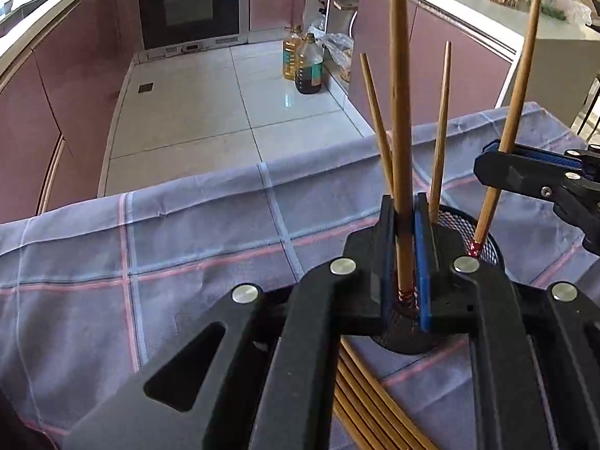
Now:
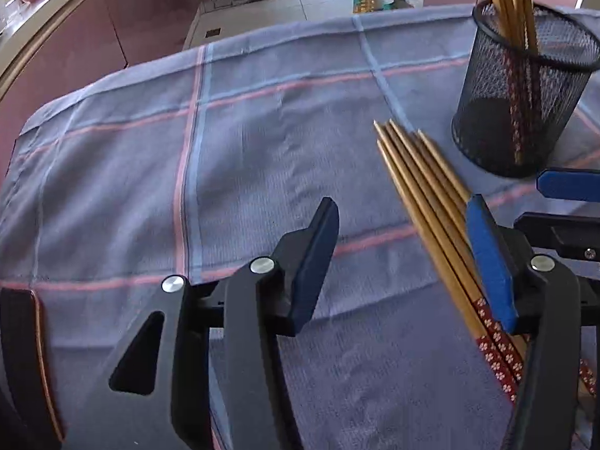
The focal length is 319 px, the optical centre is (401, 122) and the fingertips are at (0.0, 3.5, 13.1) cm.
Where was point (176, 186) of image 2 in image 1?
[133, 362]
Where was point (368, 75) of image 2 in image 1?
[279, 247]
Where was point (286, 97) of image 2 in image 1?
[206, 277]
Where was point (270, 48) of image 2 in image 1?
[184, 211]
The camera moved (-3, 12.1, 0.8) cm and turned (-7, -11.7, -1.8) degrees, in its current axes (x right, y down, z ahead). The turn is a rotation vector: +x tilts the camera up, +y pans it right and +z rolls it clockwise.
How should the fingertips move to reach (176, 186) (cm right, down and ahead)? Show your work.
Same point in image 1: (133, 362)
Lens distortion: too large to triangulate
Depth by eye ≈ 17.5 cm
Right of the camera ≈ -15.4 cm
Down from the camera ≈ 4.3 cm
From the fingertips = (right, down, depth) − fingertips = (-15.4, 4.3, 17.5) − (0.0, 3.5, 13.1) = (-15.4, 0.8, 4.4) cm
If I closed now, would that point be between the fingertips? no
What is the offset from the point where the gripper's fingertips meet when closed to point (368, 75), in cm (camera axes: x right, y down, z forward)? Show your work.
Same point in image 1: (279, 247)
Lens distortion: too large to triangulate
Depth by eye ≈ 28.2 cm
Right of the camera = (x − centre x) × depth / focal length = (368 − 401) × 28.2 / 319 = -2.9 cm
Down from the camera = (y − centre y) × depth / focal length = (75 − 122) × 28.2 / 319 = -4.2 cm
From the fingertips = (right, down, depth) − fingertips = (-2.9, -4.2, 28.2) − (0.0, 3.5, 13.1) = (-2.9, -7.7, 15.1) cm
If I closed now, would that point be between the fingertips? no
